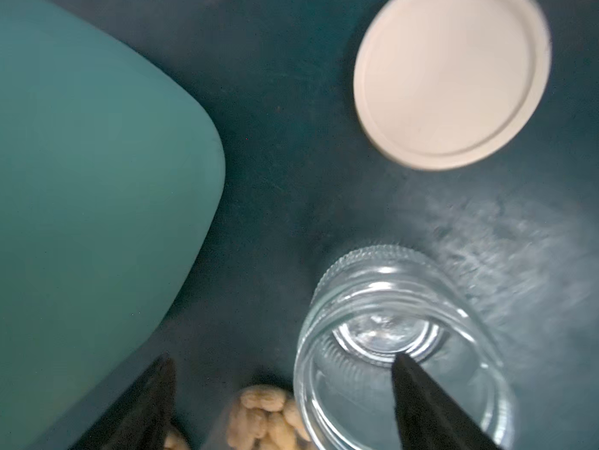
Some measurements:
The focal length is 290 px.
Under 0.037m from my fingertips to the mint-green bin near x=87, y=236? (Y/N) N
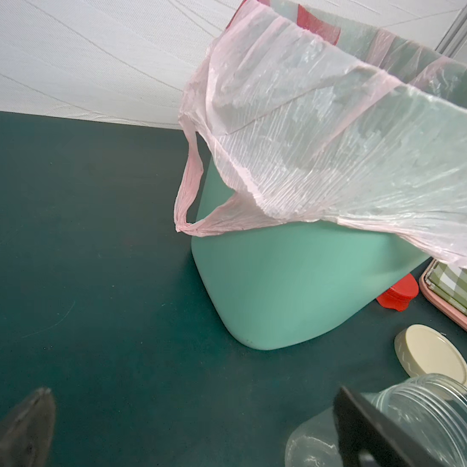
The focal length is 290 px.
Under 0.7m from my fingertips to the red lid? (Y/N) Y
